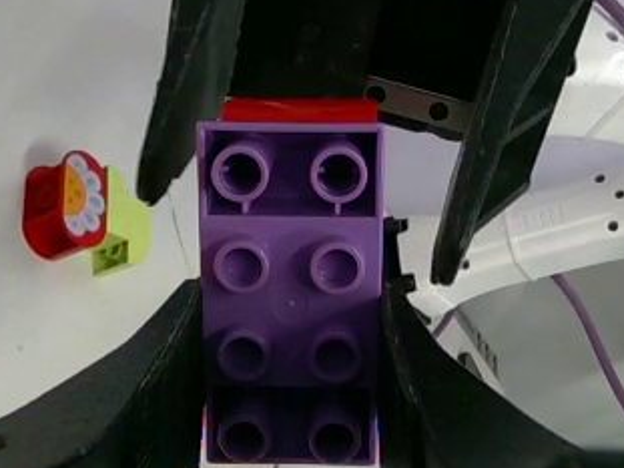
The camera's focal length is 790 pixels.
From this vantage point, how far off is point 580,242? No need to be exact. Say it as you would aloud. fifty-two centimetres
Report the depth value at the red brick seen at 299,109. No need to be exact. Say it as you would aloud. fourteen centimetres
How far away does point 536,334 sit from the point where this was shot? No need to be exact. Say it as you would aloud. one hundred twenty-three centimetres
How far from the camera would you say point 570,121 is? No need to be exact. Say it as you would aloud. thirty-nine centimetres
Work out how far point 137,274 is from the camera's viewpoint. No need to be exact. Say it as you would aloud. fifty-five centimetres
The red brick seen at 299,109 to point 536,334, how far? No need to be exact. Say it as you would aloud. one hundred sixteen centimetres
